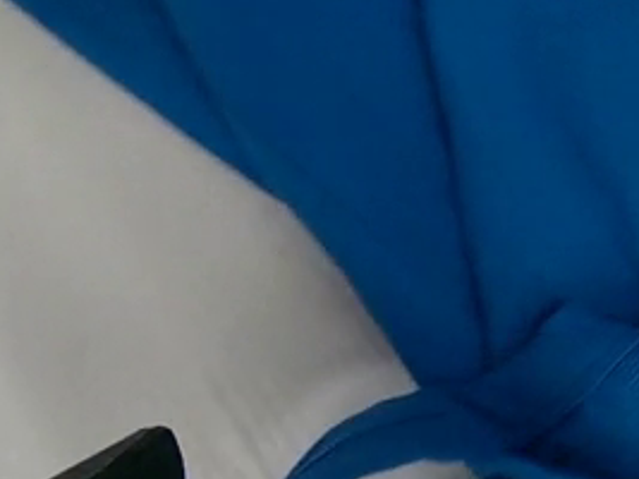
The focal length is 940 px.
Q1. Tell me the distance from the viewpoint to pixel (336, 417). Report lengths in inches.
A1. 10.9

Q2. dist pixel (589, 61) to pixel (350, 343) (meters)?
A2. 0.105

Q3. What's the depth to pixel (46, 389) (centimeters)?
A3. 28.7

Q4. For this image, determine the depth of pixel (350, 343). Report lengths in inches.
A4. 10.9

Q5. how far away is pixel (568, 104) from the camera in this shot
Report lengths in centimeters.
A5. 25.2

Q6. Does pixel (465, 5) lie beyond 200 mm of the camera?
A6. Yep.

